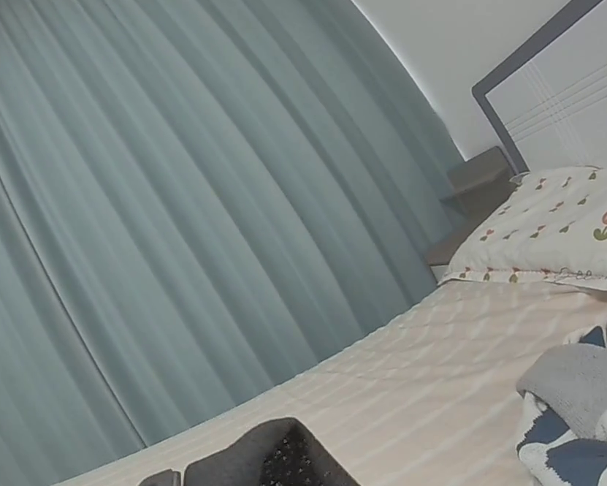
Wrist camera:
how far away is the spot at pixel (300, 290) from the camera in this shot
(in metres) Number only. 1.44
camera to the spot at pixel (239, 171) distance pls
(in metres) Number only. 1.44
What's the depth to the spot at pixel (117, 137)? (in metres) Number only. 1.38
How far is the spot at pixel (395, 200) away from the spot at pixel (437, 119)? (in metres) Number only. 0.38
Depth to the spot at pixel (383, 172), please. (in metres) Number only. 1.55
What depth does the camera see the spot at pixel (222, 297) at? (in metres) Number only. 1.40
